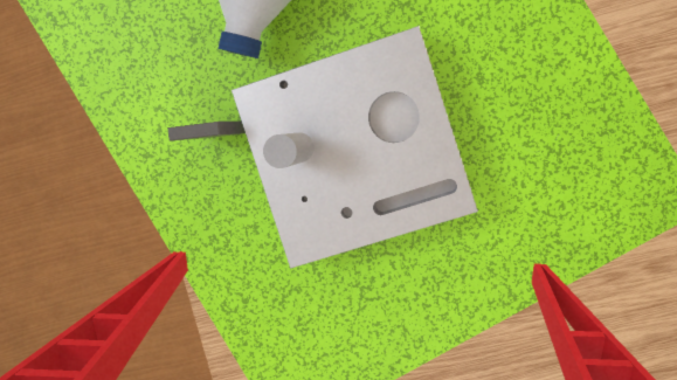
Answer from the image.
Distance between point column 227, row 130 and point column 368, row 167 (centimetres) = 10.7
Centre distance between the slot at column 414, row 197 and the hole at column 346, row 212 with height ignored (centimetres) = 5.2
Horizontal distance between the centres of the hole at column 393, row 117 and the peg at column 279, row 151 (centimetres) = 7.4
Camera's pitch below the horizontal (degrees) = 77
